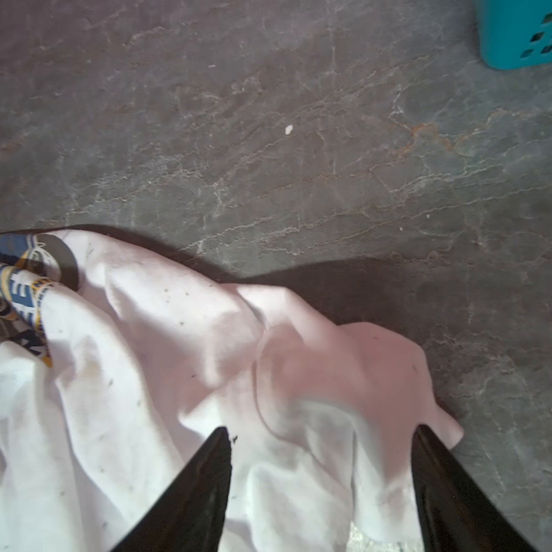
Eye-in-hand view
> Would the gripper's fingertips be past the white cloth at 48,453 after a 80 millimeters push forward? Return a boolean.
true
> Which vertical direction in the image takes the gripper toward the white cloth at 48,453, down or up?
down
> Which side of the image would the white cloth at 48,453 move toward on its way to the teal basket at 529,31, the left or the right?
right
> Looking from the white cloth at 48,453 in the image, is the teal basket at 529,31 up or down?
up
> After a forward step of 300 millimeters, would the gripper's fingertips sit beyond the teal basket at 529,31? Return a boolean.
true
